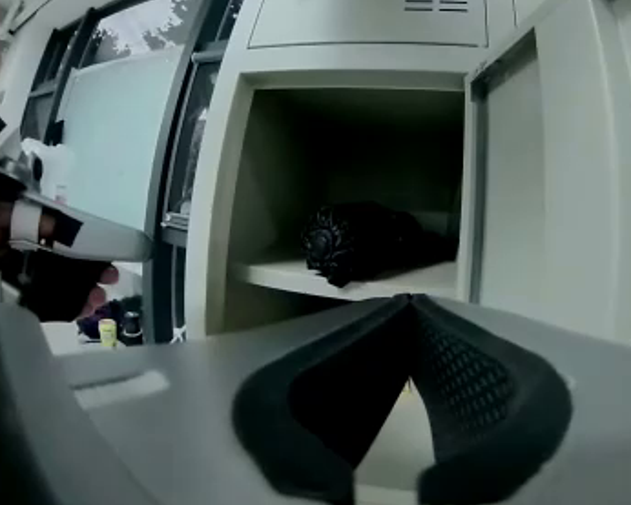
- distance from the surface at (265, 110) to the umbrella near (358, 243): 7.8 in
- the surface at (520, 257) observed depth: 5.3 in
- viewer distance to the surface at (210, 285): 11.6 in
- depth to the umbrella near (358, 243): 10.8 in
- the surface at (431, 53) camera range: 7.1 in
